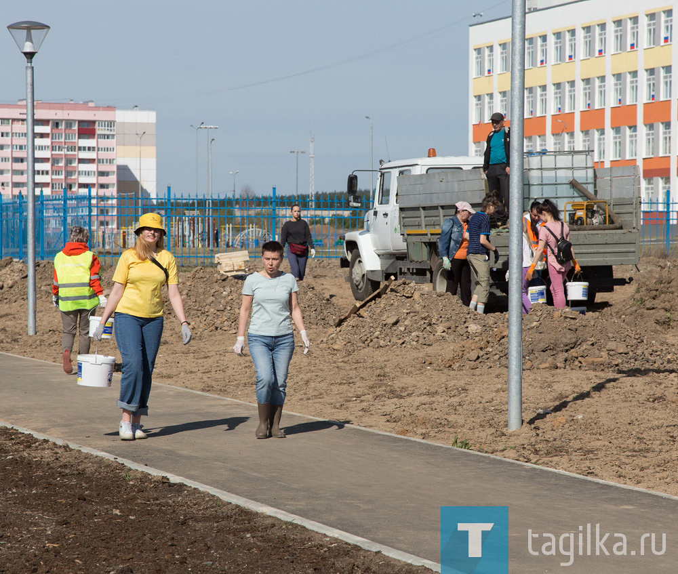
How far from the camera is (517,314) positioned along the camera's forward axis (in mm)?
8156

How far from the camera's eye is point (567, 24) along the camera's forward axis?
217 feet

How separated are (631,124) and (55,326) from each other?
5116 cm

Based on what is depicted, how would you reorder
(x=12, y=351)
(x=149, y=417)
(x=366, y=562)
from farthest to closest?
(x=12, y=351), (x=149, y=417), (x=366, y=562)

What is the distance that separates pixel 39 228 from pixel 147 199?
3.21m

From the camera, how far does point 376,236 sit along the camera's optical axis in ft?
63.3

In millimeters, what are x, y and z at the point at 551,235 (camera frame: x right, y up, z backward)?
(2959, 717, -13531)

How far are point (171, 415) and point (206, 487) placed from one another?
10.3ft

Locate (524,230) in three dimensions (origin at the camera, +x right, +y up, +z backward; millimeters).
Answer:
(2696, 818, -14133)

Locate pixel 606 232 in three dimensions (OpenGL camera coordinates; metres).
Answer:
(4.28, 0.88, -15.55)

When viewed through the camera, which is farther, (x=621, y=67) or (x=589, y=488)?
(x=621, y=67)

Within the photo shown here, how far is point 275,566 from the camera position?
15.1ft

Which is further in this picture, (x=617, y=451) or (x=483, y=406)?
(x=483, y=406)

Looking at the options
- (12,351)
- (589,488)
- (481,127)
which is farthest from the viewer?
(481,127)

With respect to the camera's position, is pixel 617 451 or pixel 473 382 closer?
pixel 617 451

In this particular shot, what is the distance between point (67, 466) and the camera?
683 centimetres

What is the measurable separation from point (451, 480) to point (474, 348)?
5.76 m

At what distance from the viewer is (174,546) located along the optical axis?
16.2 ft

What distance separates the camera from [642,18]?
60188mm

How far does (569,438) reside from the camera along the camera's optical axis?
800 centimetres

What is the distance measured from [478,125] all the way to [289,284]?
6890cm

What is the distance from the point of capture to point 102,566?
4.61 meters

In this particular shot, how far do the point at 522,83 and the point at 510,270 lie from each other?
154 centimetres
